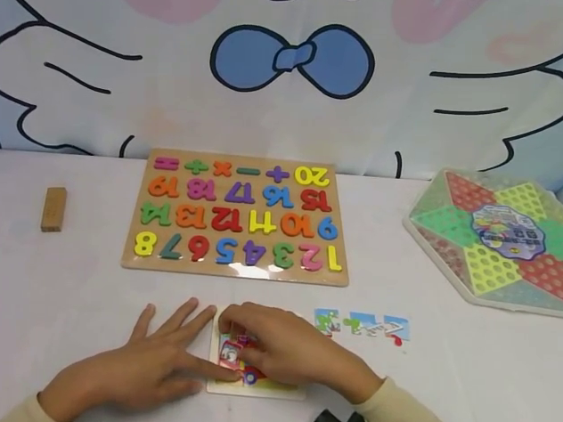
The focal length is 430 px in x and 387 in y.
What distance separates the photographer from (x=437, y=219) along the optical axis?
0.673 meters

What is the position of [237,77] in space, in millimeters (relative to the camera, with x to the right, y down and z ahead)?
(-56, -189, 548)

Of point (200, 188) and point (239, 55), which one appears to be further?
point (200, 188)

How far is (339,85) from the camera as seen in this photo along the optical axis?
1.849 feet

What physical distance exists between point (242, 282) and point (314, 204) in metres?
0.180

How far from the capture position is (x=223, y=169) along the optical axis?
2.201 ft

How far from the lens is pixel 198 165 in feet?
2.177

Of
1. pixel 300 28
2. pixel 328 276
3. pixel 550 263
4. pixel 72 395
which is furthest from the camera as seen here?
pixel 550 263

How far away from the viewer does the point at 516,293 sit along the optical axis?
0.612 metres

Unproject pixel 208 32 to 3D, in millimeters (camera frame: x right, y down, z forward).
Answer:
(-85, -229, 490)

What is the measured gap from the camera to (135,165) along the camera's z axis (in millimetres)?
648

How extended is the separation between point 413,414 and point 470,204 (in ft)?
1.310

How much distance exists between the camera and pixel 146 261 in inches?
21.58

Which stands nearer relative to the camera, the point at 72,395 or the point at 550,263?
the point at 72,395

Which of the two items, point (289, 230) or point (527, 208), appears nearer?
point (289, 230)

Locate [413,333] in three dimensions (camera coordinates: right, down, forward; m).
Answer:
(0.159, 0.166, 0.559)

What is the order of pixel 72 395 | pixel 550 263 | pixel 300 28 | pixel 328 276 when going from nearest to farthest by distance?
1. pixel 72 395
2. pixel 300 28
3. pixel 328 276
4. pixel 550 263

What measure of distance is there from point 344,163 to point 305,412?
401 mm

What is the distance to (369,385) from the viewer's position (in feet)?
1.378

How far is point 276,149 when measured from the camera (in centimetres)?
68.3

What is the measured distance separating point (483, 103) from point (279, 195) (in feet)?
1.012

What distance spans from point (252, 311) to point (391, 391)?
155mm

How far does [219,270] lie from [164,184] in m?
0.174
